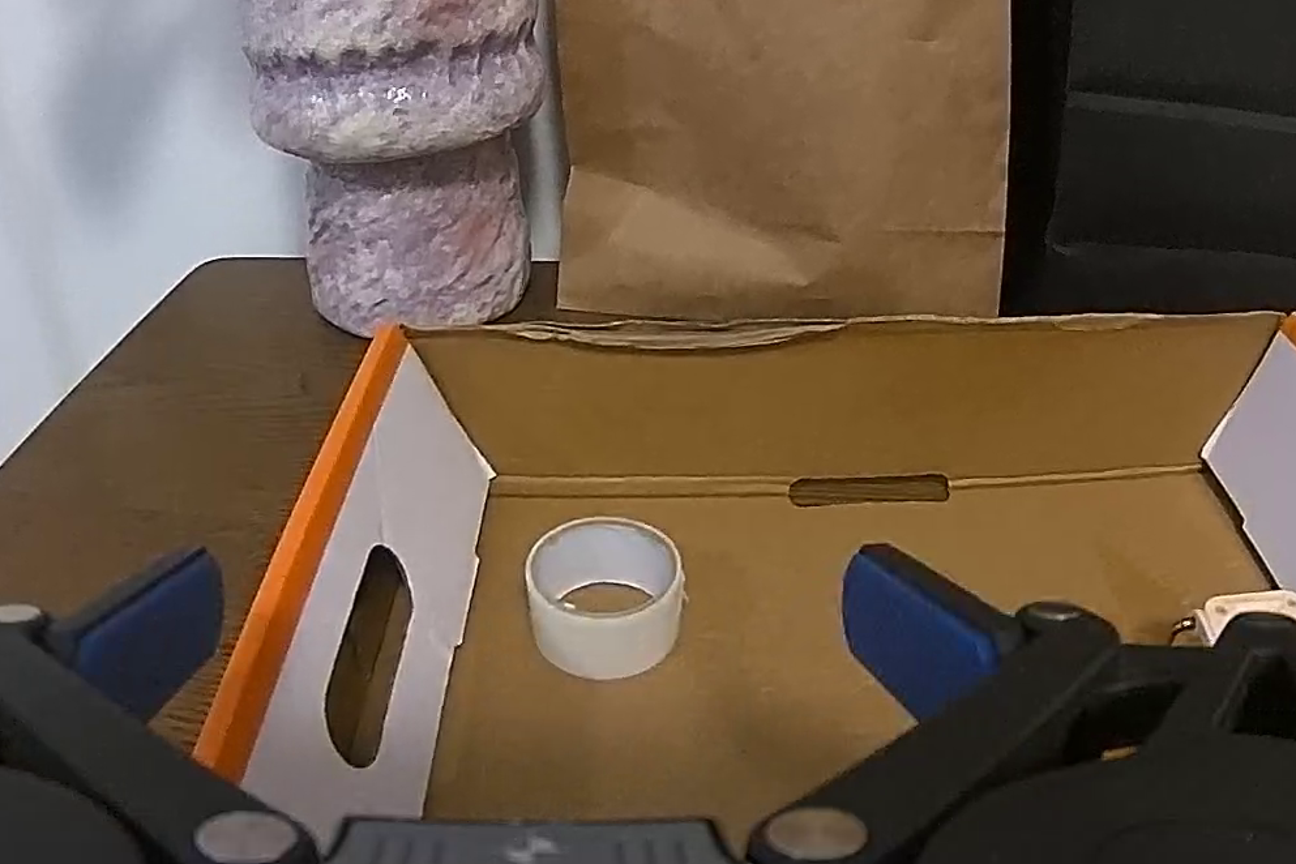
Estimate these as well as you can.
Under the convention that brightness falls off with distance from the lens in a depth image, which object shows up more dimly, the white tape roll or the purple vase? Answer: The purple vase.
In a mirror-image copy of this picture, where would the purple vase be relative to the white tape roll: right or left? Answer: Right.
Split the photo with one vertical cut so the purple vase and the white tape roll land in different parts: is the white tape roll in the left or right part? Answer: Right.
Is the black paper bag at pixel 1270,5 neither right of the centre nor in the exact middle of the photo? Answer: No.
Rotate the picture 90 degrees anticlockwise: which edge, bottom or top, is the open cardboard box at pixel 865,384 now closer to? Answer: Top.
Is it true that the part of the open cardboard box at pixel 865,384 is anywhere but the left half of the image? Answer: Yes.
